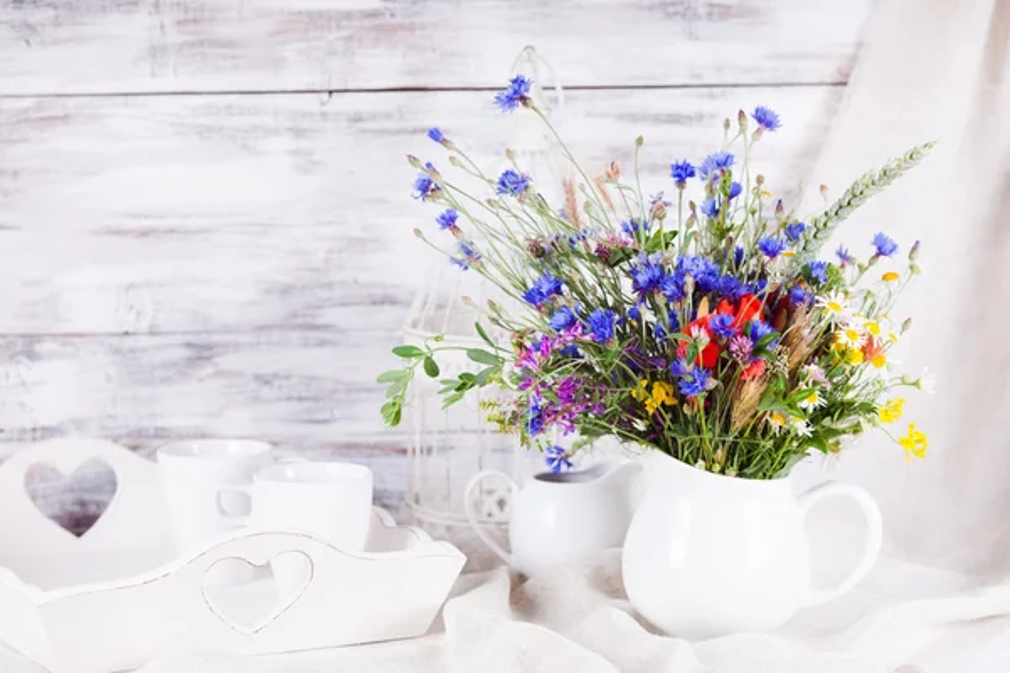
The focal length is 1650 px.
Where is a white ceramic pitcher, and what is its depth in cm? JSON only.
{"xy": [728, 549], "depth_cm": 111.5}
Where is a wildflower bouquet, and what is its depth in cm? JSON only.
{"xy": [672, 308], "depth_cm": 110.8}
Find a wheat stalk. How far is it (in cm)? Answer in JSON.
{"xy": [855, 201], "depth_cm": 107.7}
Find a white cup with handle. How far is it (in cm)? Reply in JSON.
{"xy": [310, 510], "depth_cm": 119.4}
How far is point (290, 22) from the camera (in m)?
1.489
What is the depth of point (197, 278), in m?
1.508
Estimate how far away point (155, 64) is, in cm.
148.9
